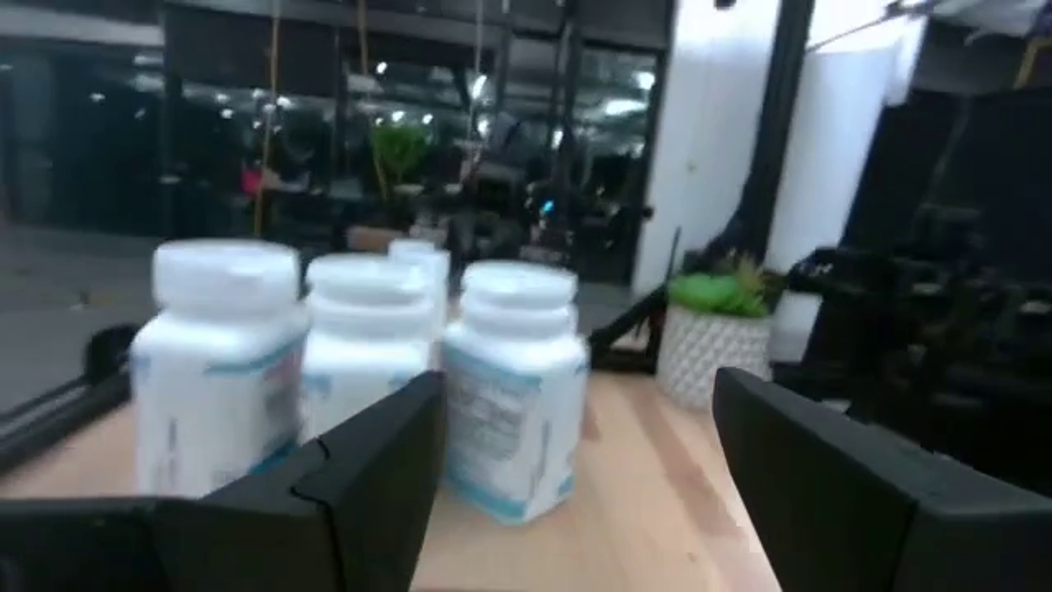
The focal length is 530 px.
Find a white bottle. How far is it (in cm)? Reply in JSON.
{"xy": [217, 347], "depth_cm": 15.0}
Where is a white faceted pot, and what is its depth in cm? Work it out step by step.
Pixel: (710, 342)
Endpoints: (659, 352), (768, 370)
Apparent size = sqrt((768 - 659)^2 + (370 - 352)^2) = 110 px
True size: about 14.1 cm
Depth = focal length * true size / apparent size = 530 * 14.1 / 110 = 67.9 cm
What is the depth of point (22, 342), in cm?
253.7
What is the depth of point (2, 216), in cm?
356.4
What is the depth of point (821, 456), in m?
0.07
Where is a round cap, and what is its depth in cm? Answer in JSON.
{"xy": [214, 272], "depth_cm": 15.0}
